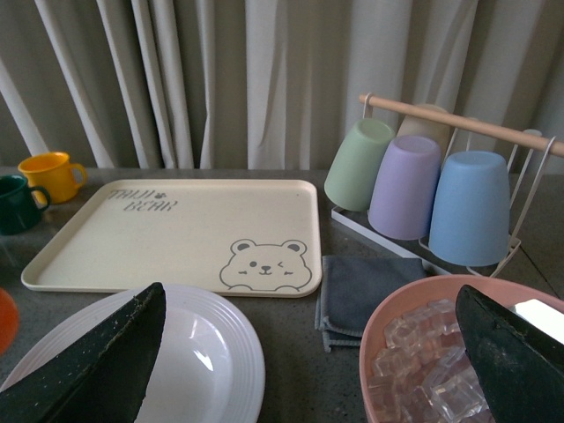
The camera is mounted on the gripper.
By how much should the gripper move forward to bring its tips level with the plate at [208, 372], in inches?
5.2 in
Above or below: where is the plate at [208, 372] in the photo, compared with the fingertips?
below
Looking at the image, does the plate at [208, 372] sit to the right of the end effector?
no
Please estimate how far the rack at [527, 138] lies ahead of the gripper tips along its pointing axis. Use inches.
10.9 in
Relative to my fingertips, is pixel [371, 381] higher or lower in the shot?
lower
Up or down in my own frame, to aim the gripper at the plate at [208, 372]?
down
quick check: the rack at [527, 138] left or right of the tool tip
right
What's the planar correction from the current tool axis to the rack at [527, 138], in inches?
right: 9.7 in, then down: 1.7 in
